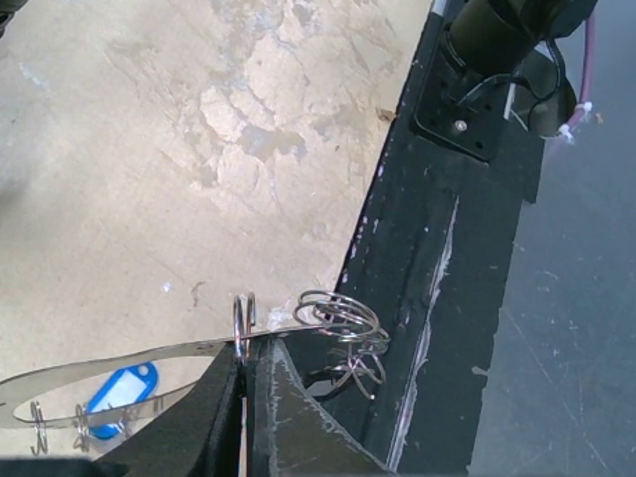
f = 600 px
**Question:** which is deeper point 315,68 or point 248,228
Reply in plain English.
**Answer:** Checking point 315,68 against point 248,228, the farther from the camera turns out to be point 315,68.

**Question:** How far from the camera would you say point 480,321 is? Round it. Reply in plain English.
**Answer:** The scene depth at point 480,321 is 41 centimeters.

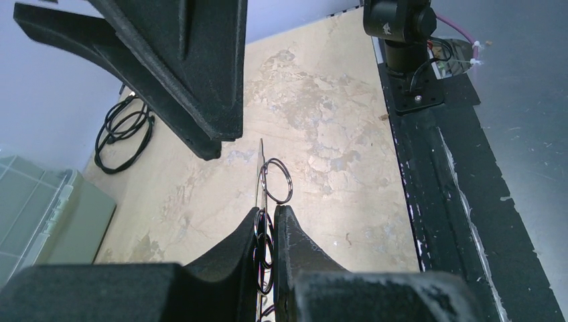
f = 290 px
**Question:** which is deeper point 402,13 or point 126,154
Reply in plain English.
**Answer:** Checking point 402,13 against point 126,154, the farther from the camera turns out to be point 126,154.

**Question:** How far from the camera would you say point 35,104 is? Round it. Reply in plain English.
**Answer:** The scene depth at point 35,104 is 65 centimeters.

